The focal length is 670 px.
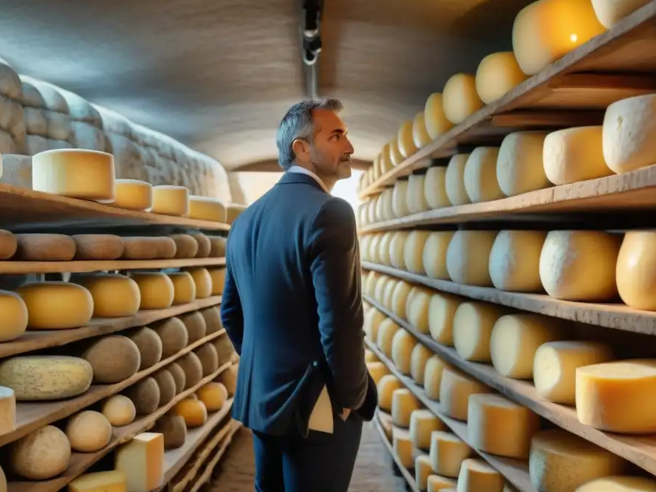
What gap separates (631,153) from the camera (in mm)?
1351

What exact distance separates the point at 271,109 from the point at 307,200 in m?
3.27

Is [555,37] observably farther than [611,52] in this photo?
Yes

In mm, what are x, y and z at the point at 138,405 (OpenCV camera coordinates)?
(-761, 641, 2672)

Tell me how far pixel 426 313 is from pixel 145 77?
6.35 ft

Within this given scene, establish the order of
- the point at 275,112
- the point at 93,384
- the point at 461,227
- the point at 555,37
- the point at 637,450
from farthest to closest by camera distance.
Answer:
1. the point at 275,112
2. the point at 461,227
3. the point at 93,384
4. the point at 555,37
5. the point at 637,450

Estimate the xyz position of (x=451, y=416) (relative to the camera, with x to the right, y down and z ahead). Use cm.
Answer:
(47, 65, 255)

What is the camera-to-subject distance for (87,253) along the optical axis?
2.29m

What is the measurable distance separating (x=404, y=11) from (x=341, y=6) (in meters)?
0.28

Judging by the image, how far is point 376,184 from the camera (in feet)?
14.6

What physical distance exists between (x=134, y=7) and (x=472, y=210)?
1550mm

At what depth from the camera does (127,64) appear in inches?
130

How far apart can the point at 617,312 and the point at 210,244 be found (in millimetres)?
2771

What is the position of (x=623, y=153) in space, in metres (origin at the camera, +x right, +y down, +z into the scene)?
(0.60, -0.19, 1.37)

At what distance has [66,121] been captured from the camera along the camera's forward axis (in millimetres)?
3314

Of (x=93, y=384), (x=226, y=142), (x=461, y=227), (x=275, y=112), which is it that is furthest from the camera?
(x=226, y=142)

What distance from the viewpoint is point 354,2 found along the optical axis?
2.81 meters

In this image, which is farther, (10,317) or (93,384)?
(93,384)

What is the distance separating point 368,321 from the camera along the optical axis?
16.1 feet

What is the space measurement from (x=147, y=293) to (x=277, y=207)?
52.0 inches

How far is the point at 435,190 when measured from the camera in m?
2.85

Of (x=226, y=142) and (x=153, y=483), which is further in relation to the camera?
(x=226, y=142)

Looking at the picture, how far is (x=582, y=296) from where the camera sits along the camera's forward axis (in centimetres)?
166
